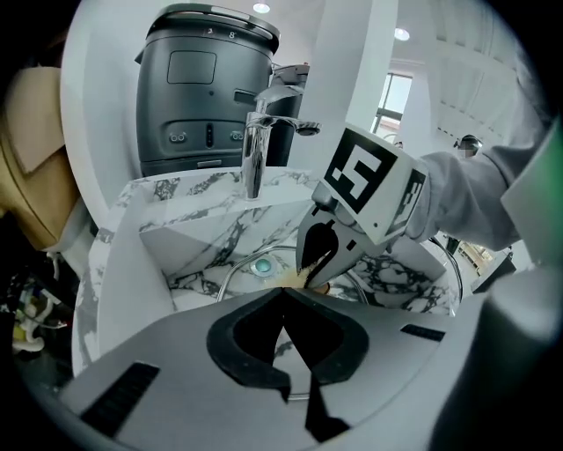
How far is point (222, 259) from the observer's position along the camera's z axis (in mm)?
266

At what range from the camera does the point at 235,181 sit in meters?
0.263

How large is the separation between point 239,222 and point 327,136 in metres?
0.453

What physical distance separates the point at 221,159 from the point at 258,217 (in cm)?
42.8

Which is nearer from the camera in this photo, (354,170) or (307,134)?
(354,170)

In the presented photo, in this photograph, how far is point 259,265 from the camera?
29.3cm

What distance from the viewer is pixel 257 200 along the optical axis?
25.7 cm

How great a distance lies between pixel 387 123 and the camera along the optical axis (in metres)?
3.296

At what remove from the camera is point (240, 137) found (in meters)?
0.510

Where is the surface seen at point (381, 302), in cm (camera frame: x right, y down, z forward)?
(24.6, 19.2, 24.9)

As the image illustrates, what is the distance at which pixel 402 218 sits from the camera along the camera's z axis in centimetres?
8.3

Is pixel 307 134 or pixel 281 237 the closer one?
pixel 307 134

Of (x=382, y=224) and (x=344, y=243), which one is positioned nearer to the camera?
(x=382, y=224)

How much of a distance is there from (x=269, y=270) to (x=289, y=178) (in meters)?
0.240

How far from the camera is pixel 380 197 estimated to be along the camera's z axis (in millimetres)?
77

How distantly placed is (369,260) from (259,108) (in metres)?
0.379

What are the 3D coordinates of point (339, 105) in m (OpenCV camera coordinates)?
(0.210, -0.417, 0.350)

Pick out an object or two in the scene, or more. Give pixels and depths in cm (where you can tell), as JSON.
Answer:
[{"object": "tap", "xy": [252, 151], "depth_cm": 20.0}, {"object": "grey machine", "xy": [207, 88]}, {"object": "marble sink", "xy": [190, 250], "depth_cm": 20.7}]
